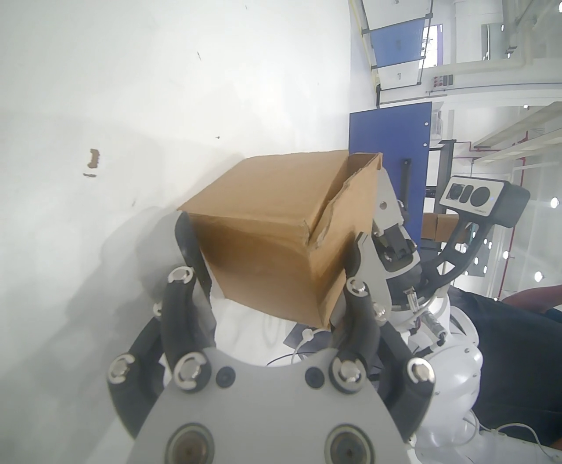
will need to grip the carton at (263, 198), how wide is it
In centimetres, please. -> 8.6
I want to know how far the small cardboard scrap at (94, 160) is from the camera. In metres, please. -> 0.085
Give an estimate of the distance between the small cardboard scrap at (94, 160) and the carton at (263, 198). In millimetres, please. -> 75
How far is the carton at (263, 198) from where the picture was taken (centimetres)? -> 10.5
